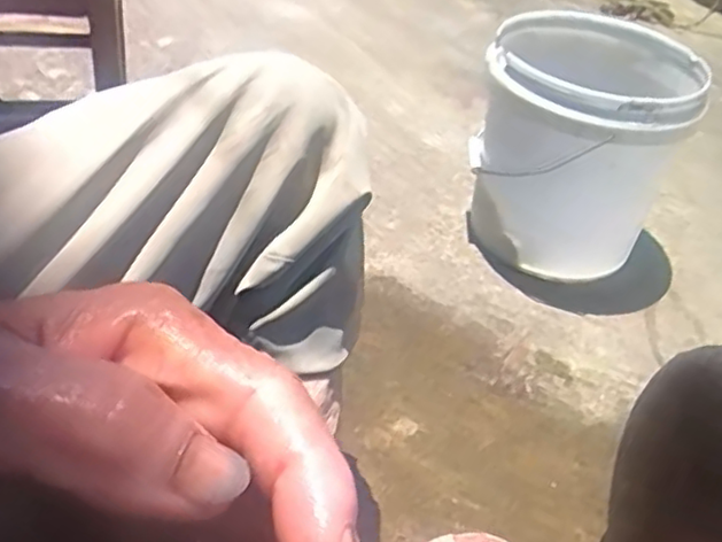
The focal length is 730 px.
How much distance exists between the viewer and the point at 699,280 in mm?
977

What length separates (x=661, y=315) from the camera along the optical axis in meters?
0.91

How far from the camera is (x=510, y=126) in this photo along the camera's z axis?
2.837 feet

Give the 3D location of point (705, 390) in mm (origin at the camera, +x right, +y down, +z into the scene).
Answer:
(227, 79, 470)

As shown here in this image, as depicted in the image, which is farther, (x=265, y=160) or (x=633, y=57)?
(x=633, y=57)

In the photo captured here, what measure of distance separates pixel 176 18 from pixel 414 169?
2.391ft

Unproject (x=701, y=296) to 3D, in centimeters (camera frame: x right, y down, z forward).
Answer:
(45.3, 3.4, 94.7)

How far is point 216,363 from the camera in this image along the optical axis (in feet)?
0.50

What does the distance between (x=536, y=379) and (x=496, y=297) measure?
5.54 inches

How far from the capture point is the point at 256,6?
1680 mm

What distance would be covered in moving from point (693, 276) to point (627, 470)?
512 millimetres

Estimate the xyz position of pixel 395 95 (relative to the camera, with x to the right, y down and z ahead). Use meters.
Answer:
(0.066, -0.329, 1.378)

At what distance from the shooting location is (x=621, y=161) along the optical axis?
815 millimetres

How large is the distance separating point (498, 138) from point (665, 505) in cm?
50.8

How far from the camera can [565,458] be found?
2.413ft

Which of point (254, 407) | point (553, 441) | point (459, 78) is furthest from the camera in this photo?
point (459, 78)

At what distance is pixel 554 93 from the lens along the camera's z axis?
80.1 cm

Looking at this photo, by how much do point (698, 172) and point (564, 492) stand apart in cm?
80.5

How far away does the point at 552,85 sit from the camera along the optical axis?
81.0 centimetres

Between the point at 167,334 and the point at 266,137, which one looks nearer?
the point at 167,334

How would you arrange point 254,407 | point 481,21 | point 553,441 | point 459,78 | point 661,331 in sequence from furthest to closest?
point 481,21
point 459,78
point 661,331
point 553,441
point 254,407

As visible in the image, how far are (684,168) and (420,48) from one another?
60.7 cm

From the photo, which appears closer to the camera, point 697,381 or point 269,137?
point 269,137
